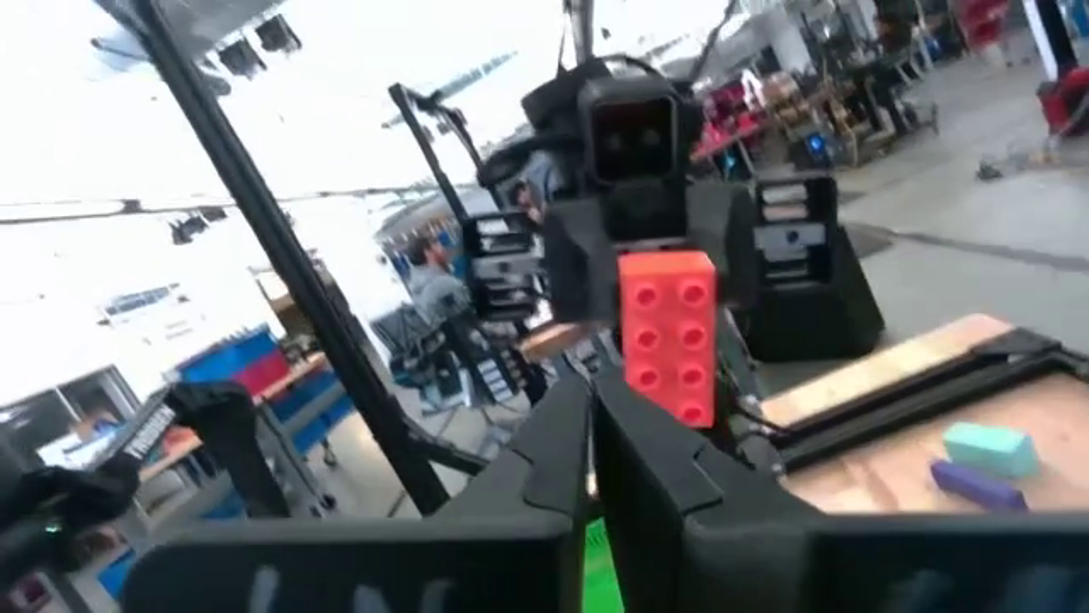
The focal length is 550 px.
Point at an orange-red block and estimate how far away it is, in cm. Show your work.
Pixel: (667, 278)
Opposite edges: (623, 339), (713, 339)
Size in pixels = 713 − 623 = 90 px
Actual size ≈ 3.2 cm
Distance = focal length × actual size ÷ size in pixels = 550 × 3.2 ÷ 90 = 19.6 cm
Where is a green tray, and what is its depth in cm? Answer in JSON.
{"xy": [599, 571], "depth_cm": 62.7}
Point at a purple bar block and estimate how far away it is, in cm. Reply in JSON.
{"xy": [958, 479], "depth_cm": 49.5}
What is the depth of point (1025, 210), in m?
2.961
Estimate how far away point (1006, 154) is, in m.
3.798
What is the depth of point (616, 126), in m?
0.277
